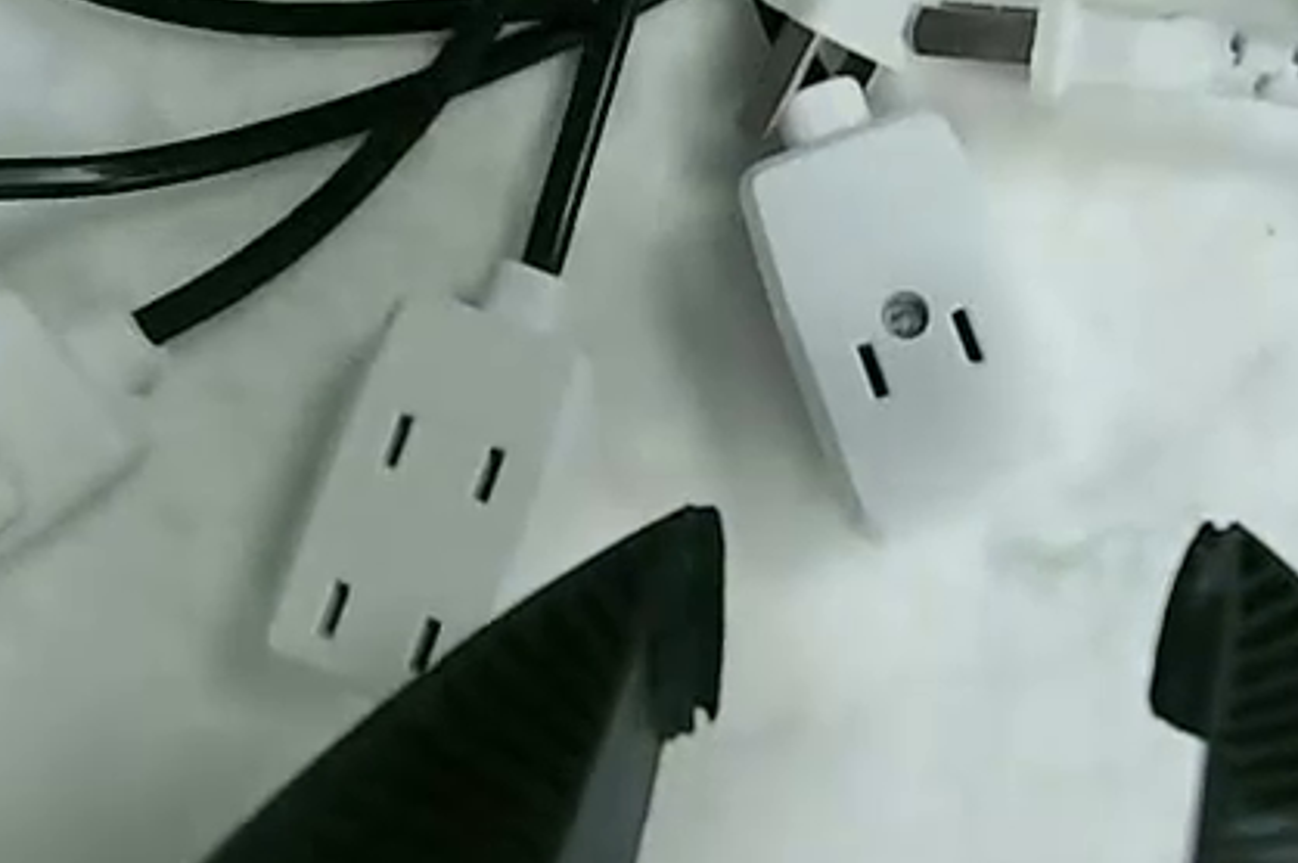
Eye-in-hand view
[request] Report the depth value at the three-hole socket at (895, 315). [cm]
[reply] approx. 16.9 cm
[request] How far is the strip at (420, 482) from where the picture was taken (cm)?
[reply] approx. 17.0 cm
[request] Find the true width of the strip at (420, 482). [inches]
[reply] approx. 1.0 in
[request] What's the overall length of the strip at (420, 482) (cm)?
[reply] approx. 5.5 cm
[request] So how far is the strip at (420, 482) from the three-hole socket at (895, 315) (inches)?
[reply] approx. 2.4 in
